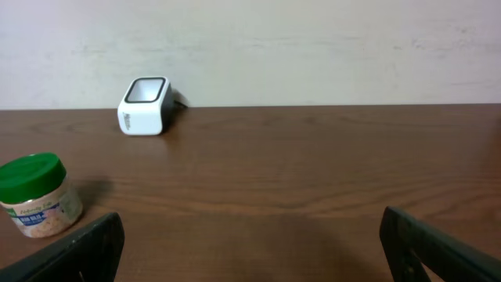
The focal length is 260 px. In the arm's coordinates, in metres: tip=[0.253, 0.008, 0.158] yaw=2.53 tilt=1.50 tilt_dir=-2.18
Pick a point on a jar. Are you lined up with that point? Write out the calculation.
Jar: at (41, 203)
Spot straight below the gripper: below the picture
Gap right in the picture: about -0.236 m
Gap up in the picture: about 0.142 m
Picture right, in the arm's axes = (cos(yaw), sin(yaw)) = (cos(2.53), sin(2.53)) = (-0.819, 0.574)
Picture up, in the arm's axes = (-sin(yaw), cos(yaw)) = (-0.574, -0.819)
Move = gap right * picture right + gap up * picture up = -0.236 * (-0.819, 0.574) + 0.142 * (-0.574, -0.819) = (0.112, -0.252) m
Target = tip + move = (0.253, 0.008) + (0.112, -0.252) = (0.365, -0.244) m
Length of the move = sqrt(0.112^2 + (-0.252)^2) = 0.276 m
Lined up (within 0.02 m)? 0.276 >= 0.02, so no
